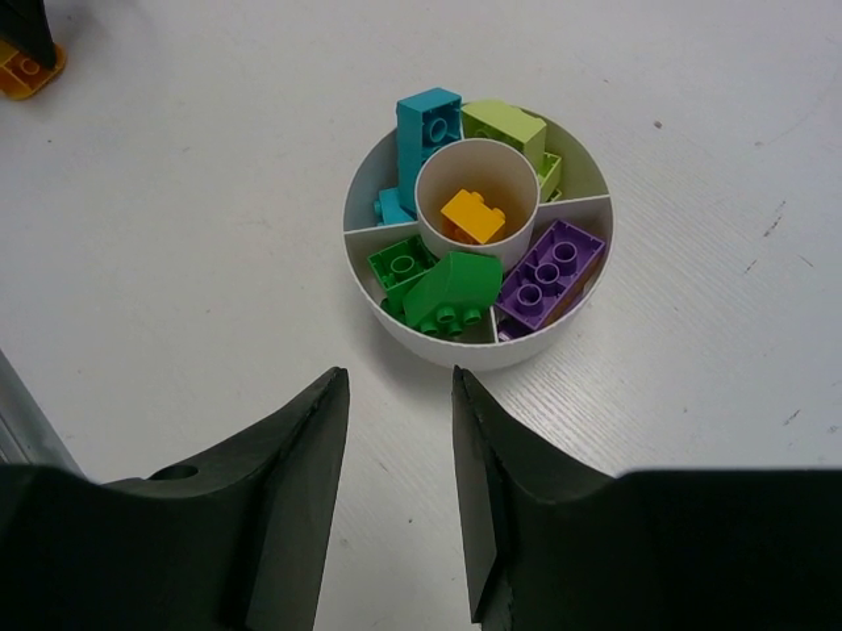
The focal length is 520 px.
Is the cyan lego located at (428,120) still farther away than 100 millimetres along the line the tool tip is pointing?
yes
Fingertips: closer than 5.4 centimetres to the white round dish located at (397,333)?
no
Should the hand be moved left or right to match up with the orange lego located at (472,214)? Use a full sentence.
From the hand's current position, the orange lego located at (472,214) is to the right.
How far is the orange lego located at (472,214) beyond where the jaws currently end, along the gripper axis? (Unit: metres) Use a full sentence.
Moving straight along its axis, the tool tip reaches the level of the orange lego located at (472,214) after 0.141 metres.
